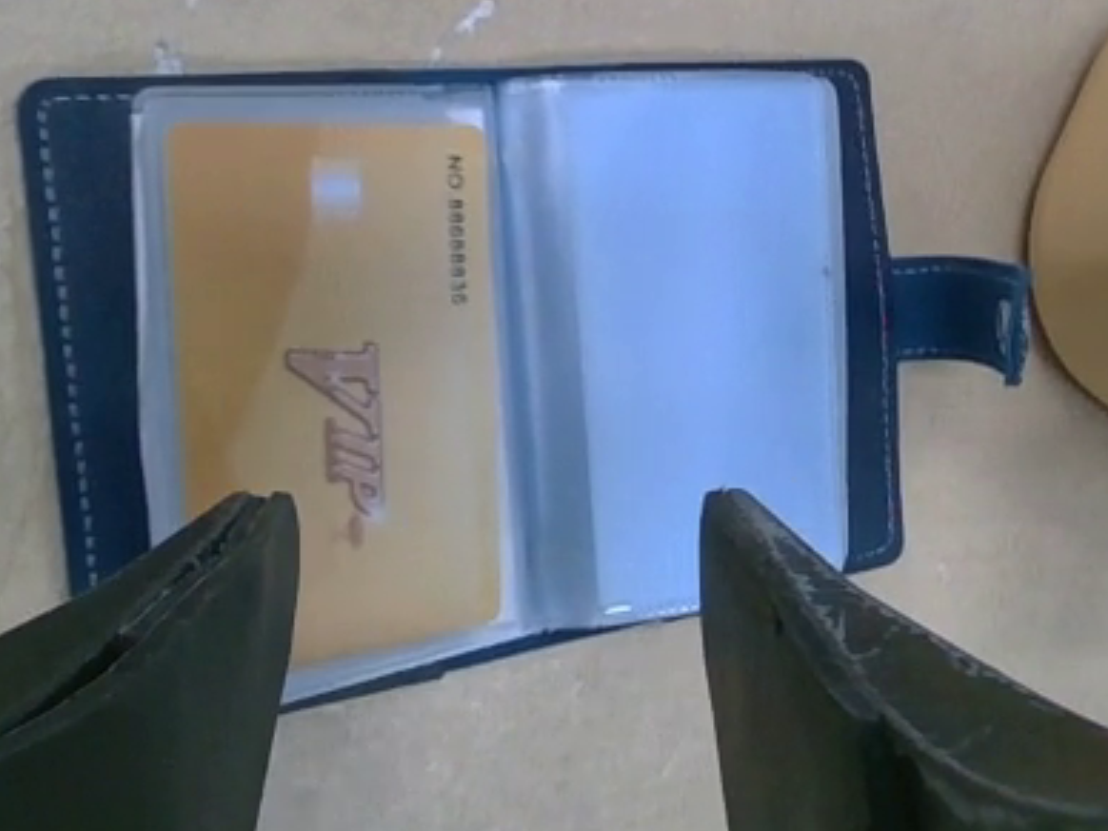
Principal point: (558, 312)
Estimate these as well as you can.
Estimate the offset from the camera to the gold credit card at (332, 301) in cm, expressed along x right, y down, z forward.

(-3.5, -0.2, 19.3)

